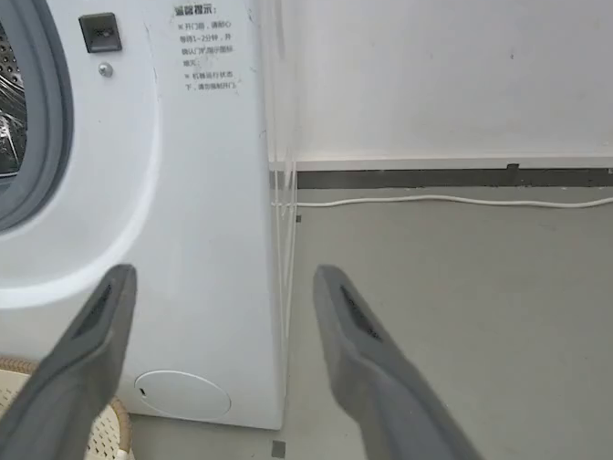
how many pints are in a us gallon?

8 pints

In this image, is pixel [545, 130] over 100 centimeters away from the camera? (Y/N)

N

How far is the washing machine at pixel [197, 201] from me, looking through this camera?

30.7 centimeters

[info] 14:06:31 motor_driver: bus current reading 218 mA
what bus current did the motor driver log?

218 mA

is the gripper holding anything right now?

no, its jaws are open and there's nothing between them.

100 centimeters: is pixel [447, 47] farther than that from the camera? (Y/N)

N

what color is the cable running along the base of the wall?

white

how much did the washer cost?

can't tell from the photo

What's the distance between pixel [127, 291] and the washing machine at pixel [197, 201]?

22.1 centimeters

